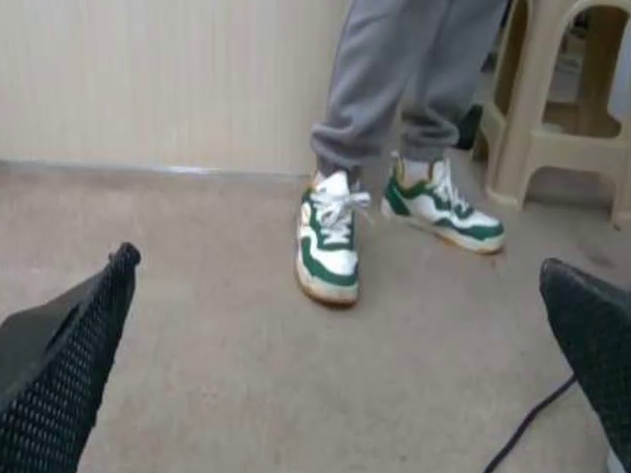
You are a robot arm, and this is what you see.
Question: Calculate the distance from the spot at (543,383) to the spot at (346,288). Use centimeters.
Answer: About 32.6 centimeters.

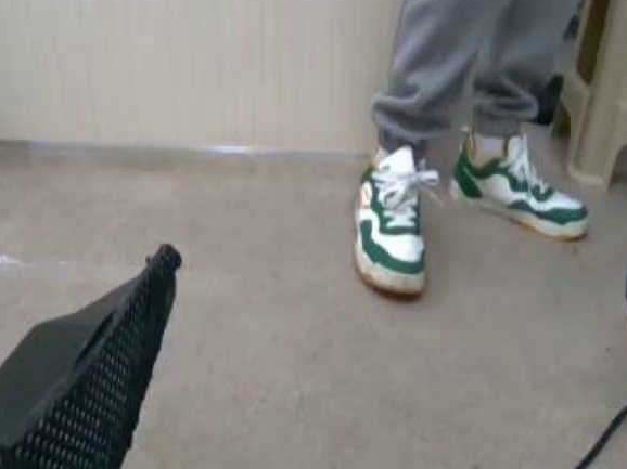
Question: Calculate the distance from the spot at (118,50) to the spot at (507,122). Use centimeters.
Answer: About 83.0 centimeters.

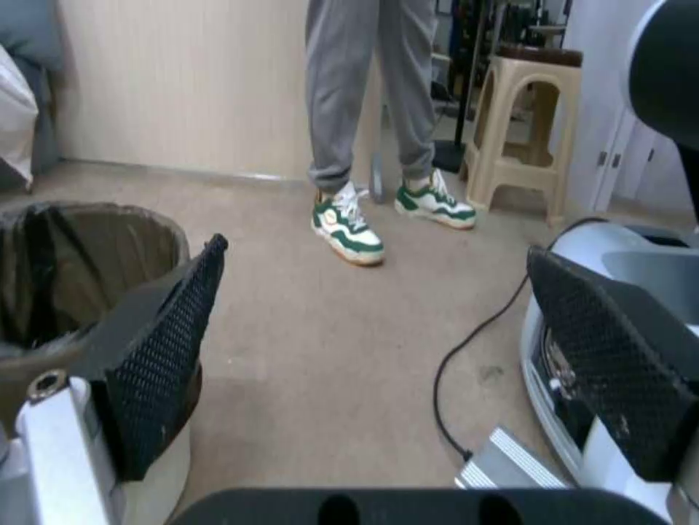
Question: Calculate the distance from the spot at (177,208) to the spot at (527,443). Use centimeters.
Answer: About 106.2 centimeters.

